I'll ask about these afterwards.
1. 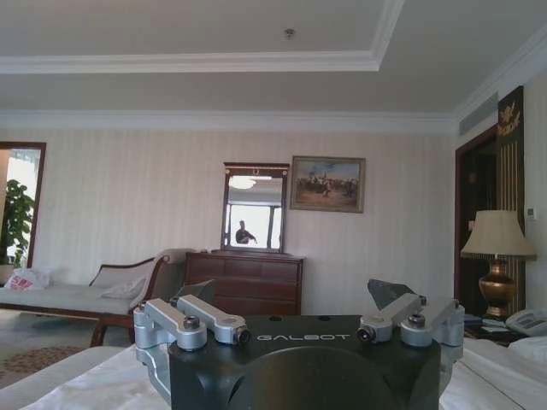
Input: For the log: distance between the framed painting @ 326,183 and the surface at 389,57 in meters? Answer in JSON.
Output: {"result_m": 1.49}
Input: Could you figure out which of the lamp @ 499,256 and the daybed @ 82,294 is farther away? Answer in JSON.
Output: {"result": "daybed"}
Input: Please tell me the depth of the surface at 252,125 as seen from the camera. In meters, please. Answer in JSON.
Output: {"result_m": 3.92}
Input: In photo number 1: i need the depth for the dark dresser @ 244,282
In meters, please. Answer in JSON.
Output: {"result_m": 3.27}
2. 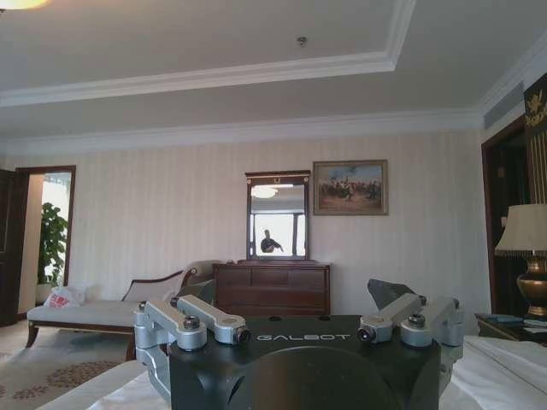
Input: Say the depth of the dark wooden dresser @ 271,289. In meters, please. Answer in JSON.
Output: {"result_m": 3.27}
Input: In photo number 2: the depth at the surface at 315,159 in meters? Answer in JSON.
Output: {"result_m": 3.82}
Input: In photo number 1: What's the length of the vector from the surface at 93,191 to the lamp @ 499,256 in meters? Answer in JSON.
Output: {"result_m": 4.14}
